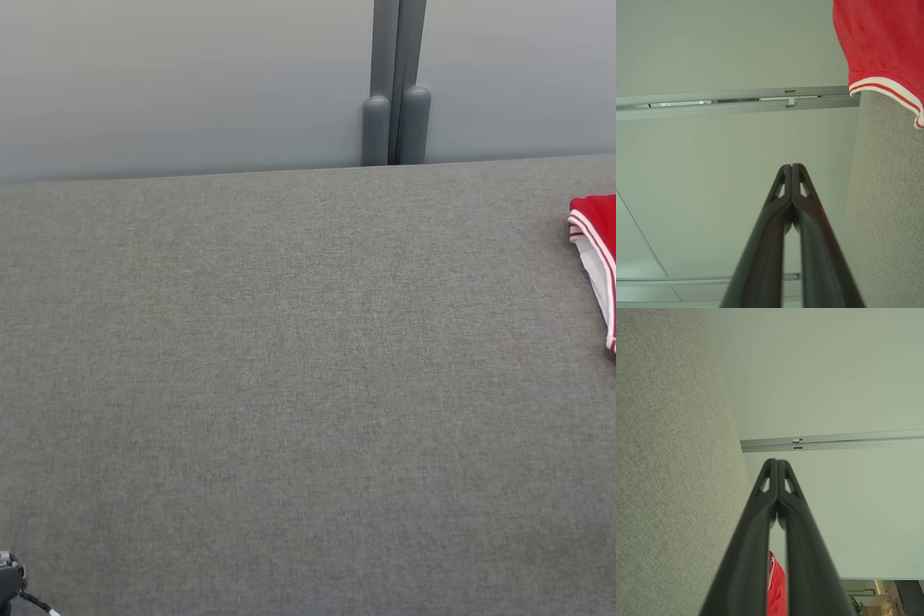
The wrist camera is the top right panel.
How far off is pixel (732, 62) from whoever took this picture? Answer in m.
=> Approximately 0.542 meters
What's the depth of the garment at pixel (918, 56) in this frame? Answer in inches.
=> Approximately 5.2 inches
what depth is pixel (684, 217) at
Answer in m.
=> Approximately 0.781 meters
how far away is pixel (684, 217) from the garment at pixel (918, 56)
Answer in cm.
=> Approximately 82.2 centimeters
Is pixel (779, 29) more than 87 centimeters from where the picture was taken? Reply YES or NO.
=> NO
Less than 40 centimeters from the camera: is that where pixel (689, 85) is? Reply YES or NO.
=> NO
